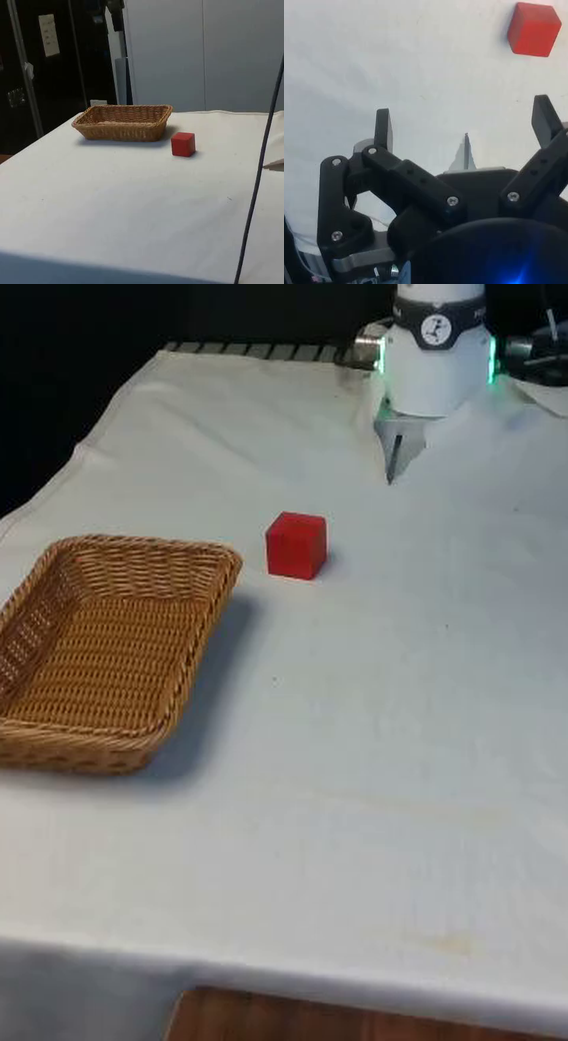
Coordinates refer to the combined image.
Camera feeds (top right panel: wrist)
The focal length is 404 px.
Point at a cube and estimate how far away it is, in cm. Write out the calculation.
Pixel: (533, 28)
Opposite edges: (508, 26), (558, 33)
Span in pixels = sqrt((558 - 508)**2 + (33 - 26)**2) = 50 px
Actual span ~ 6.8 cm
Depth = focal length * actual span / span in pixels = 404 * 6.8 / 50 = 54.9 cm
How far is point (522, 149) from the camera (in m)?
0.728
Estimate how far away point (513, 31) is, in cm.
53.7
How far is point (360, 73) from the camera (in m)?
0.612
